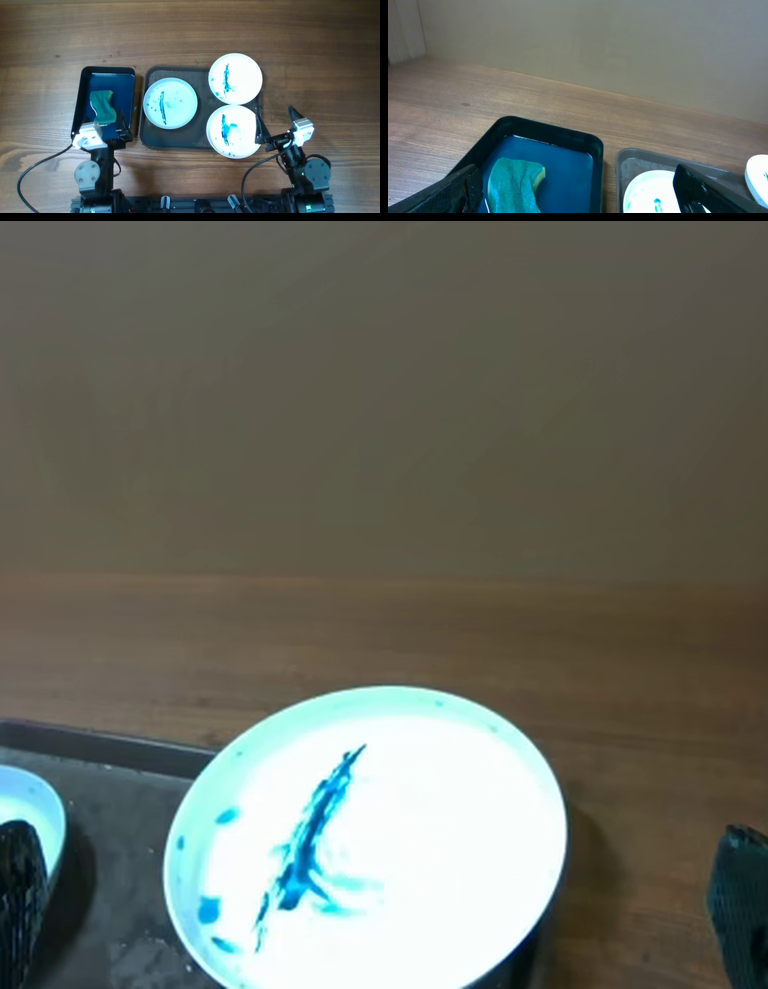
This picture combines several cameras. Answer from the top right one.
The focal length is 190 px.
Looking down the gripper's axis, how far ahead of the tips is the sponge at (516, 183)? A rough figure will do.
0.10 m
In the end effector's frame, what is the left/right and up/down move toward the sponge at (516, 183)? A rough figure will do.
left: 0.08 m, down: 0.12 m
